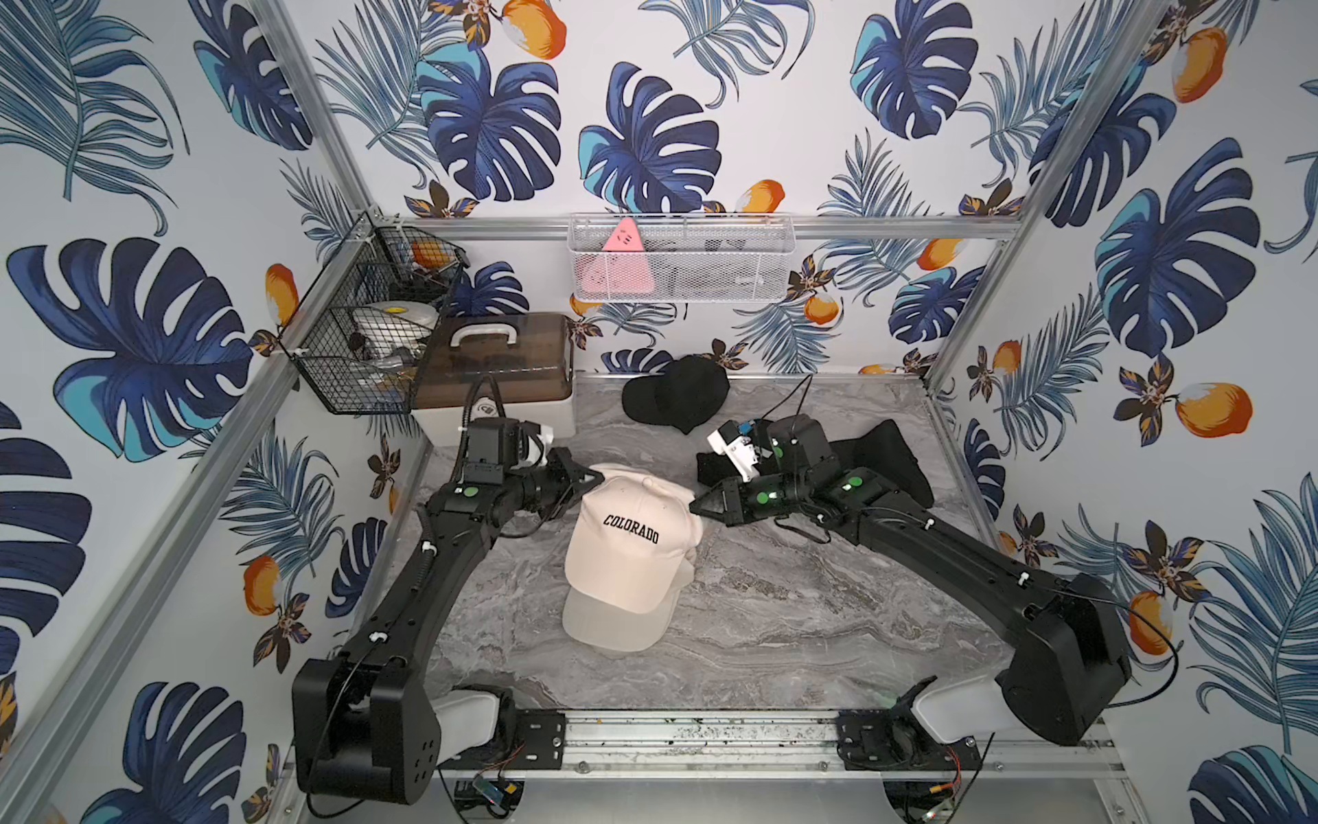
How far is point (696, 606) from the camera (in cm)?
89.3
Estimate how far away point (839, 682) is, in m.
0.819
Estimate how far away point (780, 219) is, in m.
0.956
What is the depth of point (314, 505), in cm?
81.7
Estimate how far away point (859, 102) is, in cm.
80.0
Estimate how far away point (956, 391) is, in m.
1.196
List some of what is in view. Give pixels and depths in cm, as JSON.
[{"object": "black cap at back", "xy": [697, 384], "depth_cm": 119.0}, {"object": "black wire basket", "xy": [363, 345], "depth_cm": 85.3}, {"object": "pink triangle card", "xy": [621, 268], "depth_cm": 90.5}, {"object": "white bowl in basket", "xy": [402, 330], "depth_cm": 81.8}]
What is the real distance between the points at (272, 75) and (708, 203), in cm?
68.0
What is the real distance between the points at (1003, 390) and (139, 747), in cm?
138.4
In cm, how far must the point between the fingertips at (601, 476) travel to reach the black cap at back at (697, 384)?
45.9
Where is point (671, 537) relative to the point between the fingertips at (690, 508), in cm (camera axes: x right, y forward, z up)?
-2.8, -1.5, -4.0
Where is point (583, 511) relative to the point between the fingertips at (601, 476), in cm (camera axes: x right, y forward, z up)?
-2.4, -2.6, -5.0
